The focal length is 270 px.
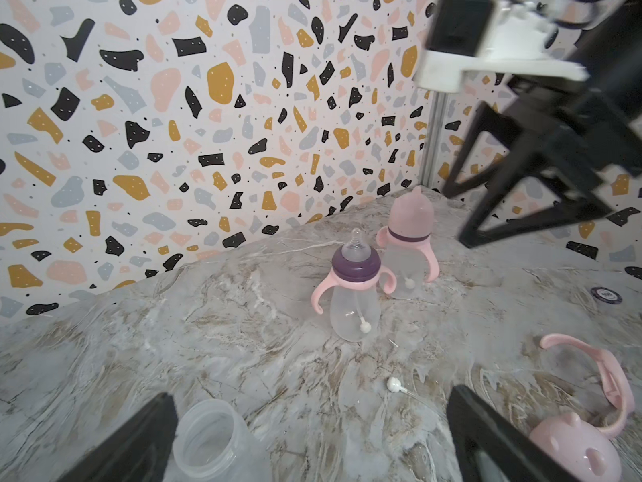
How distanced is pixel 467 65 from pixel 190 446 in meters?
0.326

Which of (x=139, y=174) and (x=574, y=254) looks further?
(x=574, y=254)

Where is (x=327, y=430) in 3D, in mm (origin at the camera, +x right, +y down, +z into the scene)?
(8, 225, 334)

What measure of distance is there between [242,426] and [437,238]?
588mm

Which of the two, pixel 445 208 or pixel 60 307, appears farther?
pixel 445 208

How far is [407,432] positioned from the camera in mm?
333

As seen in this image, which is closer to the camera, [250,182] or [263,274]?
[263,274]

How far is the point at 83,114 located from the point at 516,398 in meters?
0.765

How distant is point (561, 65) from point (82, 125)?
0.605 m

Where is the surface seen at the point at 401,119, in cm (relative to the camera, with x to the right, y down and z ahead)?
(23.2, -32.7, 80.8)

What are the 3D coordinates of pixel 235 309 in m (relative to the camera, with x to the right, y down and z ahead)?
(-0.163, 0.121, 0.497)

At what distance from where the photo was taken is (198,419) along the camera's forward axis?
22.0 cm

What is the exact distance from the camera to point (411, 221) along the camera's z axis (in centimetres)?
42.4

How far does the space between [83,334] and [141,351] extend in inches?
5.07

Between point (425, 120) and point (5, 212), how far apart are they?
1.004 meters

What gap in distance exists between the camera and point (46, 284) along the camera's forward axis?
492mm

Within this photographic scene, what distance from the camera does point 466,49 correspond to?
17.4 cm

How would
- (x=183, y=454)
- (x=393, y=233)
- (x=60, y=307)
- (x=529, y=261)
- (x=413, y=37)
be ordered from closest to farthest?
1. (x=183, y=454)
2. (x=393, y=233)
3. (x=60, y=307)
4. (x=529, y=261)
5. (x=413, y=37)

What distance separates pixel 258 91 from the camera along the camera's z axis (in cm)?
56.8

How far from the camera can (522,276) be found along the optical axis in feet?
1.836

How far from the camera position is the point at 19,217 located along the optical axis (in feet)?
1.415

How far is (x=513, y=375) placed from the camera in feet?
1.292

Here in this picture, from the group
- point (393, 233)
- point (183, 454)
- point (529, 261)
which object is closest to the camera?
point (183, 454)
